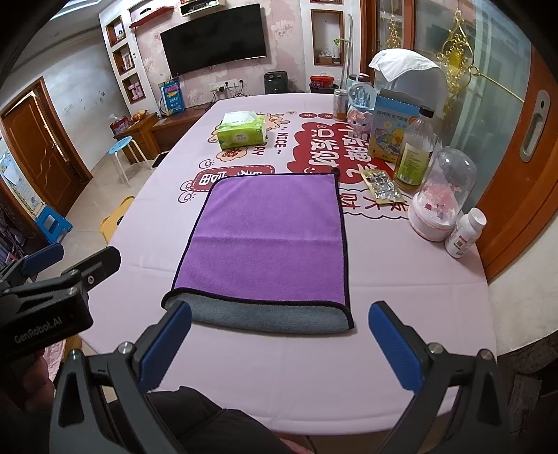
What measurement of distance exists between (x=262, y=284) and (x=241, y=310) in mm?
55

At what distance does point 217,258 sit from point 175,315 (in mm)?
280

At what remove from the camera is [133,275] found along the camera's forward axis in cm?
36.4

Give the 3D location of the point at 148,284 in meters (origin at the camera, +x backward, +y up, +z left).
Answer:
(-0.349, -0.085, 0.253)

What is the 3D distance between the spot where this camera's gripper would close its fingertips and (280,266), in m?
0.22

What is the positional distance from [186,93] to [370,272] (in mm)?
2689

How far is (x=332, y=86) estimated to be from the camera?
1.47 metres

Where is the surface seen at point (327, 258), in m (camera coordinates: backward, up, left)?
(-0.346, -0.029, -0.078)

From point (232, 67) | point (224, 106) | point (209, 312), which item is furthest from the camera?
point (232, 67)

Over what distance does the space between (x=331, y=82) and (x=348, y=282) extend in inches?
72.83

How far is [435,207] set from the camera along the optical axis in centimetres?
32.4

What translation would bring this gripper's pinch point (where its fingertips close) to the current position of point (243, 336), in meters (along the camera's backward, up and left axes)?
(-0.158, -0.105, 0.055)

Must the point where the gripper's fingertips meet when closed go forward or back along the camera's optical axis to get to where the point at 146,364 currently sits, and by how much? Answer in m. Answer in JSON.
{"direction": "back", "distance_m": 0.071}

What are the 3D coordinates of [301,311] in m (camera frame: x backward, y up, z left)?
(-0.292, -0.102, -0.031)

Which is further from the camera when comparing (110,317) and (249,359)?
(110,317)

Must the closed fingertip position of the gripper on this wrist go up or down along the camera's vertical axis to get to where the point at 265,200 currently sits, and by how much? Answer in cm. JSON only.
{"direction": "up", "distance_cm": 11.7}

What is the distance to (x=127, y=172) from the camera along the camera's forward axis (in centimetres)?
205.8

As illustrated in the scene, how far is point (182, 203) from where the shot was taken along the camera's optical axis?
0.47 meters

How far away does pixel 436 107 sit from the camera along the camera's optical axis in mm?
429

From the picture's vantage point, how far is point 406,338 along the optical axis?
0.07 metres

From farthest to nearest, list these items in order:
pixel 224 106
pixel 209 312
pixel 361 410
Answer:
pixel 224 106 → pixel 209 312 → pixel 361 410

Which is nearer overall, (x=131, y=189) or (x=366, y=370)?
(x=366, y=370)

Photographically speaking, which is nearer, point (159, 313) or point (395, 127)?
point (159, 313)

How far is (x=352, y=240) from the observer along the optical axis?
1.201ft

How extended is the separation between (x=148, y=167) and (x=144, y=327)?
7.727ft

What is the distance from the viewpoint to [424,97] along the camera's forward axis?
41.8 cm

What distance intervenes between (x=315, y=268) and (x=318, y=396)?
0.20 m
